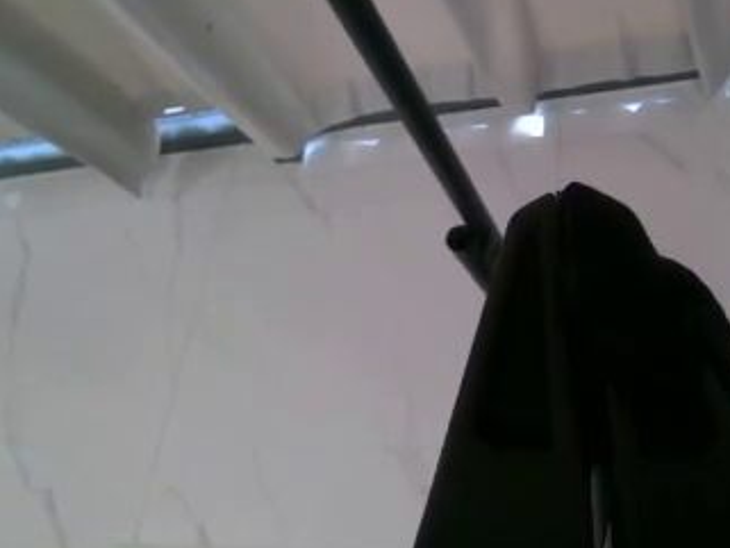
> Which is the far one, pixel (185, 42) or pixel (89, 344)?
Pixel (89, 344).
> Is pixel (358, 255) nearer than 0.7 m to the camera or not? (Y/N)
N
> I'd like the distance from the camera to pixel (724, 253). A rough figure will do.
Somewhere near 1.2 m.
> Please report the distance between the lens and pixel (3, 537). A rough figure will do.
That's 1.6 m.
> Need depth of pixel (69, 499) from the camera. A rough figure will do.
1.6 m or so.
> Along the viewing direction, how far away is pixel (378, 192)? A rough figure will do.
That's 1.6 m.
